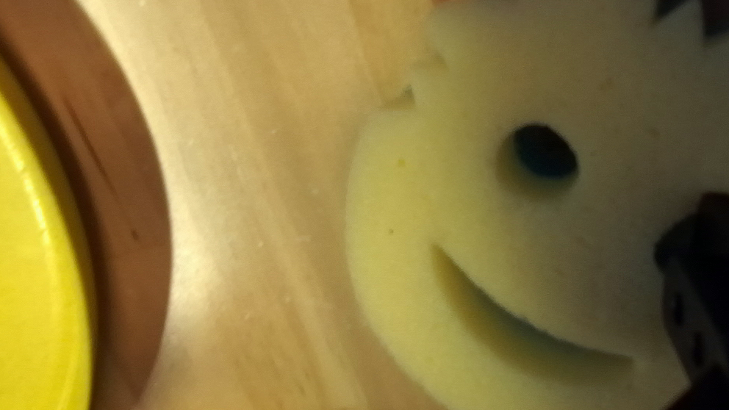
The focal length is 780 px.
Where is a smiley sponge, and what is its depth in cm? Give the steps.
Pixel: (583, 114)
Opposite edges: (425, 389), (699, 3)
Apparent size = √((699 - 425)² + (389 - 3)²) = 473 px
Real size ≈ 9.3 cm
Depth = focal length × real size / apparent size = 780 × 9.3 / 473 = 15.3 cm
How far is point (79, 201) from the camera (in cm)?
21.2
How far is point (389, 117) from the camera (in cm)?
15.3
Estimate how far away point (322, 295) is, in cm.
21.7
